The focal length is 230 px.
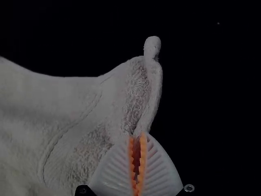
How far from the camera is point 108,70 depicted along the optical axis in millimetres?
247
